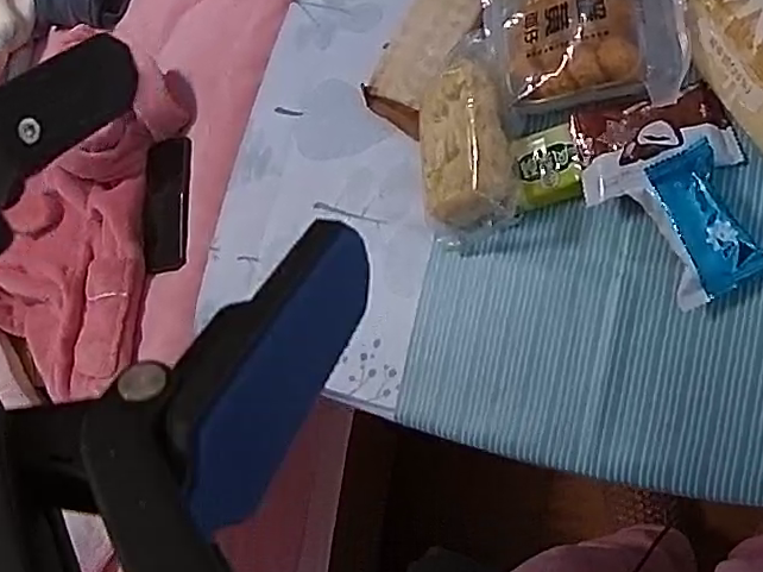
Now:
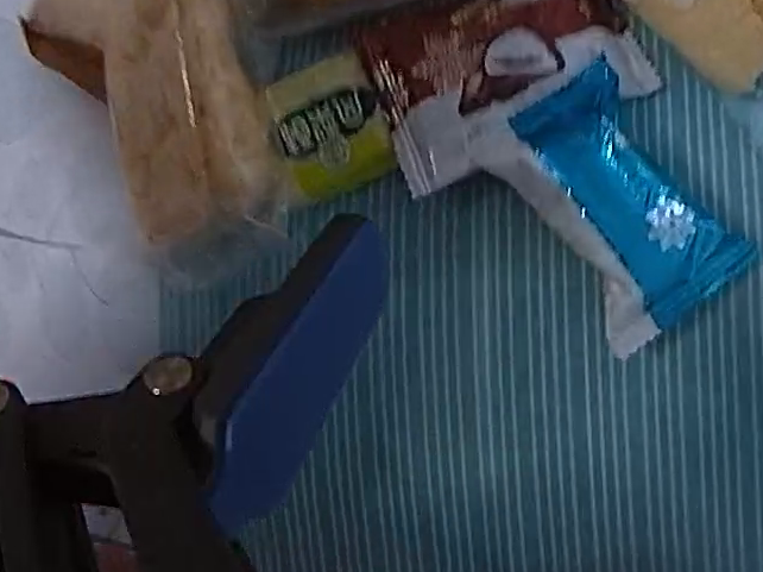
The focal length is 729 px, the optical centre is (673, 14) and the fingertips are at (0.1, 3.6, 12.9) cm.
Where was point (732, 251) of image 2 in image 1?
out of view
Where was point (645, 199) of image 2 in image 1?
[708, 220]
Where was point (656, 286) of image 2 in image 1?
[708, 271]
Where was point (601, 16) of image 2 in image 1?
[714, 115]
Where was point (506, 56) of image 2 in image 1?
[651, 134]
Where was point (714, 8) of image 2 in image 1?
out of view
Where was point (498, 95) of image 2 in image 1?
[643, 156]
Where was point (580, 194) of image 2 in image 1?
[675, 215]
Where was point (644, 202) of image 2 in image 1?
[707, 222]
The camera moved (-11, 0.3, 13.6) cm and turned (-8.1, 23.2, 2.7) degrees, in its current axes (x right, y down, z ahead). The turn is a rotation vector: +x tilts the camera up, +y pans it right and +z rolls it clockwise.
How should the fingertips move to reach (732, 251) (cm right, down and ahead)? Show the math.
Same point in image 1: out of view, so can't triangulate
Estimated depth ≈ 20.8 cm
Right of the camera ≈ 1.7 cm
Down from the camera ≈ 7.0 cm
From the fingertips = (right, down, depth) - fingertips = (1.7, 7.0, 20.8) - (0.1, 3.6, 12.9) = (1.6, 3.4, 7.9) cm
Is that point where the fingertips would close? no
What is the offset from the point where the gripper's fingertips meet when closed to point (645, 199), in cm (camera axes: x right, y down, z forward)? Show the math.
Same point in image 1: (708, 220)
Lens distortion: small
Without the rotation = (708, 220) rotated by (8.1, -23.2, -2.7) degrees = (412, 126)
Parallax in x = 412 - 645 = -233 px
Pixels from centre = 412 - 673 = -261 px
Depth = (focal length · move right - pixels from centre · move ahead) / parallax = (729 · (-11) - (-261) · 13.6) / (-233) = (-8019 - (-3549.6)) / (-233) = -4469.4 / (-233) = 19.2 cm
Right of the camera = (x - centre x) · depth / focal length = (645 - 673) · 19.2 / 729 = -0.7 cm
Down from the camera = (y - centre y) · depth / focal length = (199 - 14) · 19.2 / 729 = 4.9 cm
From the fingertips = (right, down, depth) - fingertips = (-0.7, 4.9, 19.2) - (0.1, 3.6, 12.9) = (-0.8, 1.3, 6.3) cm
Is that point where the fingertips would close? no
